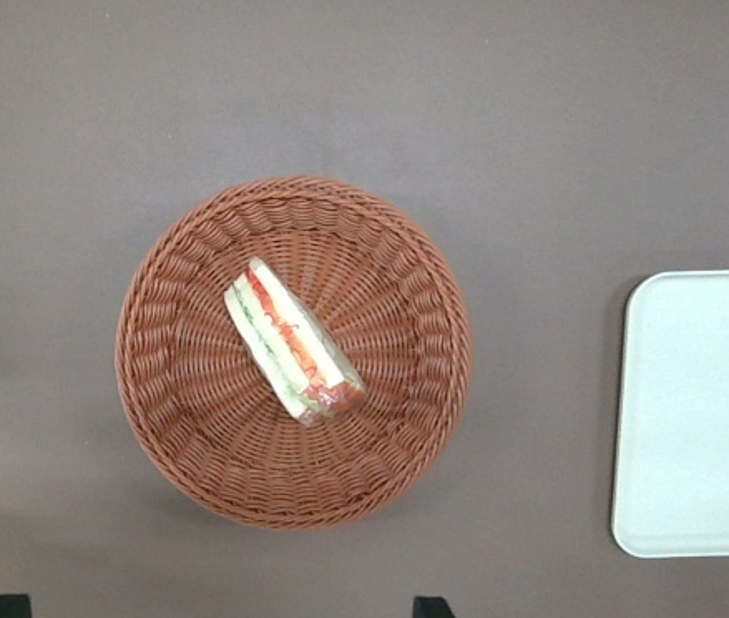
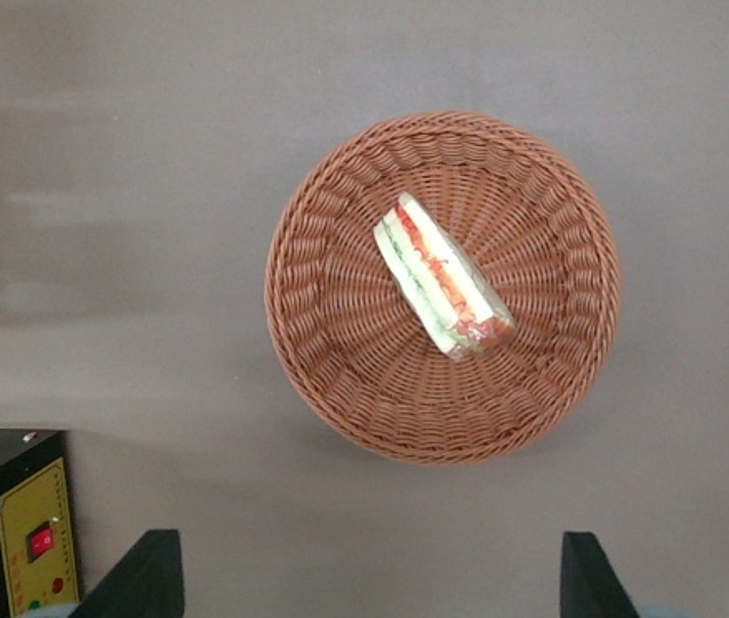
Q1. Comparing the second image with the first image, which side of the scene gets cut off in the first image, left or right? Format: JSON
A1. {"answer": "left"}

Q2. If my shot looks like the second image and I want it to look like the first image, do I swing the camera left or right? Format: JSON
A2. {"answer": "right"}

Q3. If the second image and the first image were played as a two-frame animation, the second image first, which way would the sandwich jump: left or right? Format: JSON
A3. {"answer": "left"}

